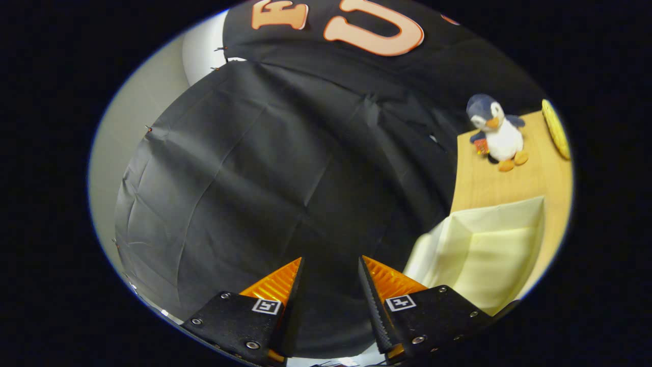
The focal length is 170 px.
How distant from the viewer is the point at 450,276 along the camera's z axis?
237 mm

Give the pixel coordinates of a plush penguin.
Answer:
[496, 130]

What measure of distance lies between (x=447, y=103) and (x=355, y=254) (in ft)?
2.911

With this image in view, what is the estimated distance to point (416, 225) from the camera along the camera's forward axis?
2.626ft

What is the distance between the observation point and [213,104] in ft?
1.994

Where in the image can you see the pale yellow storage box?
[484,250]

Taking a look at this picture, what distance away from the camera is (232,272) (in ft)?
1.711

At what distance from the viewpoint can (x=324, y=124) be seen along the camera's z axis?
736 mm

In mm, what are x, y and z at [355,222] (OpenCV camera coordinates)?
(104, 158, 700)

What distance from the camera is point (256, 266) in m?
0.558

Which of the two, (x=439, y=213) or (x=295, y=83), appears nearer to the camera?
(x=295, y=83)

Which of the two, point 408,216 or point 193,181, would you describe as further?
point 408,216

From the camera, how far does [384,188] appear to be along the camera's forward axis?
2.573 ft

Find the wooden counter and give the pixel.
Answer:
[545,178]

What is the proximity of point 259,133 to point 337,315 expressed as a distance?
41.16 inches

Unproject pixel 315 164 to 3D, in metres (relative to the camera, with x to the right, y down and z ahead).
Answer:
(-0.070, -0.123, 0.698)

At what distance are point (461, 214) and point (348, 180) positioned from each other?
0.515 m

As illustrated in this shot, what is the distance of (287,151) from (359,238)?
53.0cm

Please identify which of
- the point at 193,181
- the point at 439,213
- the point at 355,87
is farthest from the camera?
the point at 439,213

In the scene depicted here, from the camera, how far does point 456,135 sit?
2.167 ft
